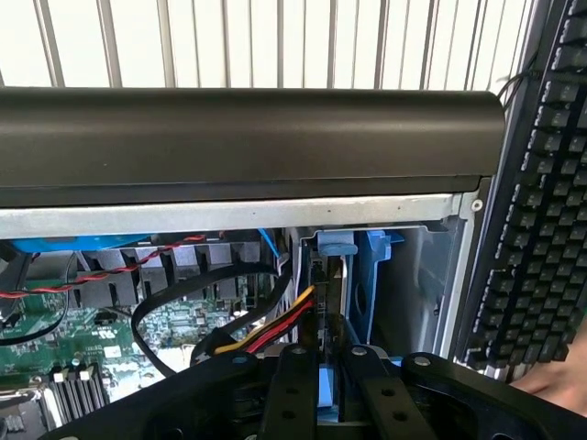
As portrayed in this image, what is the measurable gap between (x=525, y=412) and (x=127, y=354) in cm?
32.7

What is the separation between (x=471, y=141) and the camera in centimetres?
13.6

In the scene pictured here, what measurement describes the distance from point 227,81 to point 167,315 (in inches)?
8.02

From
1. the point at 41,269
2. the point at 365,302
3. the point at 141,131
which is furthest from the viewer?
the point at 41,269

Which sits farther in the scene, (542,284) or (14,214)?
(542,284)

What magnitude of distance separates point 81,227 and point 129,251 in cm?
8.3

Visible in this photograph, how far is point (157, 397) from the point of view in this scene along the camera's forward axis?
0.082 metres

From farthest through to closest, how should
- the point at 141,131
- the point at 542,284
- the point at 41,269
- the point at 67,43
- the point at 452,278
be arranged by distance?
the point at 542,284 > the point at 41,269 > the point at 67,43 > the point at 452,278 > the point at 141,131

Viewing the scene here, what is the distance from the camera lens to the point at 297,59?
0.276 meters

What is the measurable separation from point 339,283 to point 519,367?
37.8cm

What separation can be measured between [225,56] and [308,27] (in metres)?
0.067

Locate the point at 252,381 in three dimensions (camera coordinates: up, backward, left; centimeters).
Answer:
(-4.3, -9.8, 1.1)

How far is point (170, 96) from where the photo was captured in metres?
0.122

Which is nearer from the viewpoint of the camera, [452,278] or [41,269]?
[452,278]

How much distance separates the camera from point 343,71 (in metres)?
0.283

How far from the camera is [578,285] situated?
36.1 cm

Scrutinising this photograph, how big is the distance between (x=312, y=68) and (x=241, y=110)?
7.06 inches

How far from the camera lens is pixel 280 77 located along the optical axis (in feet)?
0.911

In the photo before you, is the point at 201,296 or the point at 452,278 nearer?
the point at 452,278

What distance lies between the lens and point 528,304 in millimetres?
357

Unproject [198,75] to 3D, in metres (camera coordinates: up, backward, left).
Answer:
(0.112, -0.270, 0.071)

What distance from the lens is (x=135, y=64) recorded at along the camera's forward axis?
262 mm

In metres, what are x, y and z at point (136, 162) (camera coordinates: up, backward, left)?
(0.021, -0.121, 0.053)
